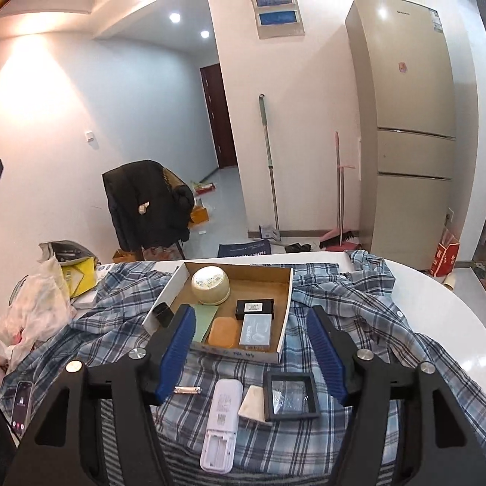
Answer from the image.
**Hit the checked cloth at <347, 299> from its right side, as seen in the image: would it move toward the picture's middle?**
yes

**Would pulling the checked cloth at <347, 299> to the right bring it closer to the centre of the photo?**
no

